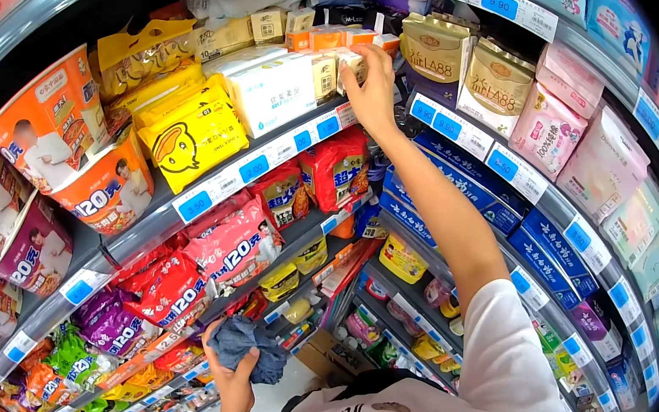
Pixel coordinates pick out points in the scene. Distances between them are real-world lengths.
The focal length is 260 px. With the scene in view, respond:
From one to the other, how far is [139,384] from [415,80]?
0.98 metres

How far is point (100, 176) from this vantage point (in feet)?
0.61

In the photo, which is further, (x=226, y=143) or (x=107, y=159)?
(x=226, y=143)

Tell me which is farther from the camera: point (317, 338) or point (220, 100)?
point (317, 338)

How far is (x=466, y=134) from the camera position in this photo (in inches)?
12.88

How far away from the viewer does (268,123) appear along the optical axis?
34.3 cm

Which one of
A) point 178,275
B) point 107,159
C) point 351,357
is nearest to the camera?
point 107,159

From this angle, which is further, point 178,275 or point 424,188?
point 178,275

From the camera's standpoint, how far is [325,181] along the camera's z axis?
21.19 inches

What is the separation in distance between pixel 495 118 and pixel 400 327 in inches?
34.05

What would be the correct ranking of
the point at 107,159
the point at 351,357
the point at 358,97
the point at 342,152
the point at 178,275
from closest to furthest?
the point at 107,159 < the point at 358,97 < the point at 178,275 < the point at 342,152 < the point at 351,357

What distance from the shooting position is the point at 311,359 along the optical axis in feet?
2.97

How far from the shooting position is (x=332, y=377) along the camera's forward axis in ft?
2.86

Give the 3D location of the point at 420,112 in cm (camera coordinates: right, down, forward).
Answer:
(14.3, -14.3, 36.8)

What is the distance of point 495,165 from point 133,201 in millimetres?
471

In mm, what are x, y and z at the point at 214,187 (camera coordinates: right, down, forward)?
(-148, -26, 316)

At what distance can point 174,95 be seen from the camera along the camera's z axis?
301mm

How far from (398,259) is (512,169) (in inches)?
18.40

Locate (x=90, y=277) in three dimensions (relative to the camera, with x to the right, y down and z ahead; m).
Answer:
(-0.303, 0.088, 0.219)

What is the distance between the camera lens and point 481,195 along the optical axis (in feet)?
1.25

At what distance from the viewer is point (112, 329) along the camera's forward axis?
1.015 ft

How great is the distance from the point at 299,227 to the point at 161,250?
1.043 ft

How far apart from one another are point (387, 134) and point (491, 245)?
0.650ft
